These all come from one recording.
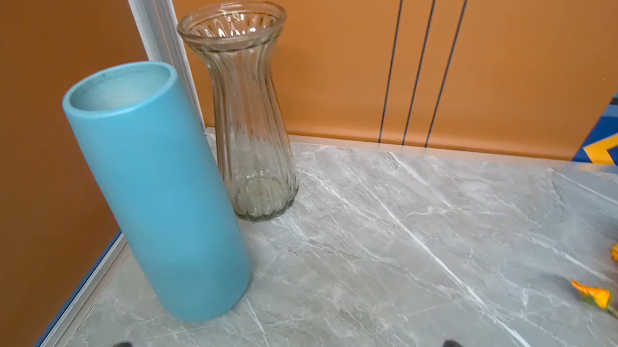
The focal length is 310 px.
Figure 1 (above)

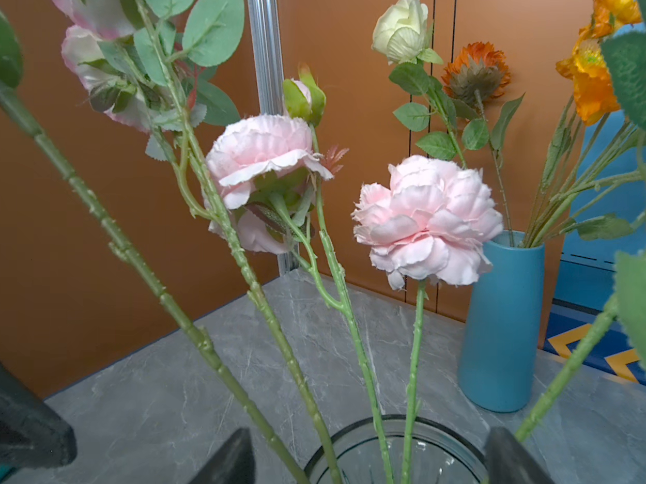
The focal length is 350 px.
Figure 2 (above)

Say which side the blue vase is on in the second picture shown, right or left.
Right.
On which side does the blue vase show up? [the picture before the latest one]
Left.
